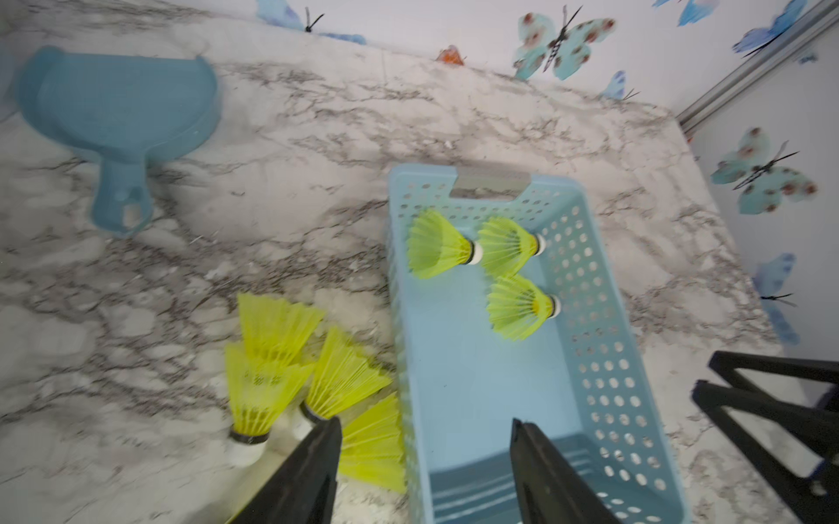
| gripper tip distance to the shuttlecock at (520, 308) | 23 centimeters. |
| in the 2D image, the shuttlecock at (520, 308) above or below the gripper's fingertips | Above. |
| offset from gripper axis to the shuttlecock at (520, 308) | 10 centimeters right; 8 centimeters down. |
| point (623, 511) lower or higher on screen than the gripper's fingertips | Lower. |
